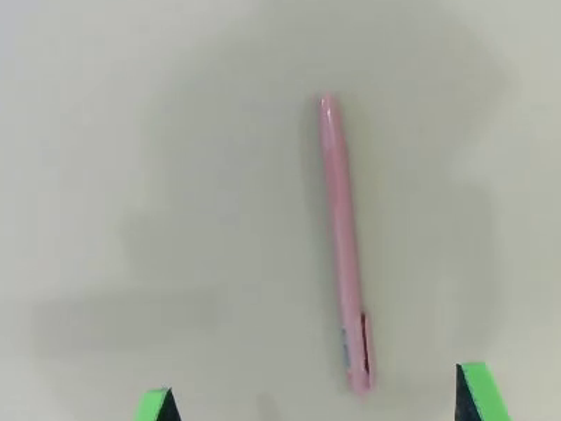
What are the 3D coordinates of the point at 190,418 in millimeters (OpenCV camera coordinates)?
(-50, 113, 258)

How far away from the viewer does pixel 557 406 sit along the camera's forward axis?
235 millimetres

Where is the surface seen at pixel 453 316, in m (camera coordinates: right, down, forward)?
(0.080, 0.048, 0.221)

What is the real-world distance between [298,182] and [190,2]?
0.084 metres

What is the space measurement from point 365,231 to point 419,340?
0.204 ft

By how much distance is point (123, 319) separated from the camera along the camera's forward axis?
23.9 centimetres

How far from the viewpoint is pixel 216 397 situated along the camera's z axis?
9.88 inches

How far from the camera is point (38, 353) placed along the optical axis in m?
0.253

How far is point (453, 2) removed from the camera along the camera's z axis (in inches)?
6.84

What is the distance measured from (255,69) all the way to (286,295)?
9.9 centimetres

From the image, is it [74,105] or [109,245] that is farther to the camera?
[109,245]

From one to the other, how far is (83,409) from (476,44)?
27.6 cm

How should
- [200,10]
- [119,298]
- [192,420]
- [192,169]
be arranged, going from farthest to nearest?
[192,420], [119,298], [192,169], [200,10]

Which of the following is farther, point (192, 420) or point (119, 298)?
point (192, 420)

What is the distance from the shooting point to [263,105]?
196 mm

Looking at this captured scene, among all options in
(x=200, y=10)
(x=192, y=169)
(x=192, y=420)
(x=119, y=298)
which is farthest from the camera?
(x=192, y=420)

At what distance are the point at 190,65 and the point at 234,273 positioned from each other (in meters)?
0.092

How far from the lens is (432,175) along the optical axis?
19.9 centimetres

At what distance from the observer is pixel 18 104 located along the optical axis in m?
0.204

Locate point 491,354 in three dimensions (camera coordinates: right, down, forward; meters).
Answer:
(0.103, 0.070, 0.226)

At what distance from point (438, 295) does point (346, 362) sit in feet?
0.183

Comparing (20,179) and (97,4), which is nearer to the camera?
(97,4)

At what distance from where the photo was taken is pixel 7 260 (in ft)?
0.767
